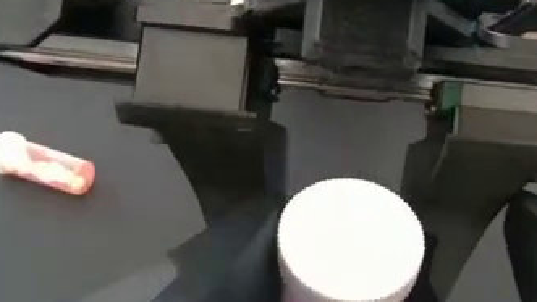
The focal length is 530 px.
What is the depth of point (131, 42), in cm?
11.2
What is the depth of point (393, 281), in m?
0.09
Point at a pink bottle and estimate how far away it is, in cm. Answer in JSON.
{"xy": [350, 234], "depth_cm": 9.0}
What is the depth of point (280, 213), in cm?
9.8
